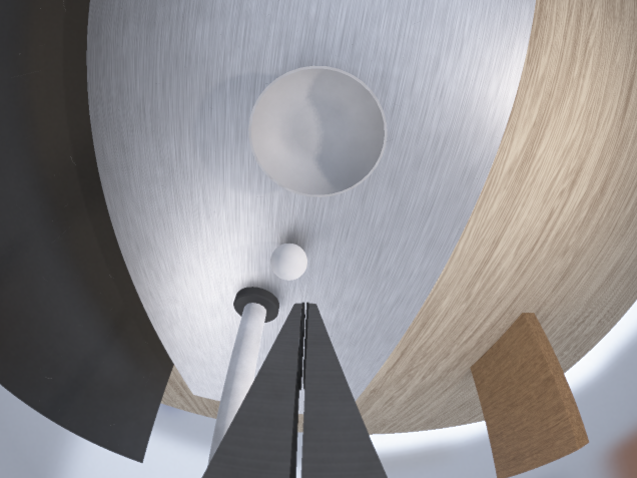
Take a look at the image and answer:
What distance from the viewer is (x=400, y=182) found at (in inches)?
14.00

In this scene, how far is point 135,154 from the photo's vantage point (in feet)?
1.099

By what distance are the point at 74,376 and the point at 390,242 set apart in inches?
30.34

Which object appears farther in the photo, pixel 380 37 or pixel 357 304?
pixel 357 304

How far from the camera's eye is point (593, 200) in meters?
1.031

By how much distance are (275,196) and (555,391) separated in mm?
2053

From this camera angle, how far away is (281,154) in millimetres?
325

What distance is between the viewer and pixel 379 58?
0.855ft

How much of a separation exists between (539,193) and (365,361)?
1.240m

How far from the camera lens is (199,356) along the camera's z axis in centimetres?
67.8

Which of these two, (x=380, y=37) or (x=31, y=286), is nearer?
(x=380, y=37)

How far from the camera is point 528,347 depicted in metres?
1.458

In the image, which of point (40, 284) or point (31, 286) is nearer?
point (31, 286)

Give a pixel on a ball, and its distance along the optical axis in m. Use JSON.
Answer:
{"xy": [288, 262], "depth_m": 0.381}

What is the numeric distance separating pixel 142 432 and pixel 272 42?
1198 millimetres

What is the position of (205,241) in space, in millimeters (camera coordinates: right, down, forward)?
(-190, 3, 427)

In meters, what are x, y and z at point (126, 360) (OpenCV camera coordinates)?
(-0.608, 0.383, 0.639)

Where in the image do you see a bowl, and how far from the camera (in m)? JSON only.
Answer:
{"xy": [317, 131], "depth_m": 0.316}

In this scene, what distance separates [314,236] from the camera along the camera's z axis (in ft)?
1.361
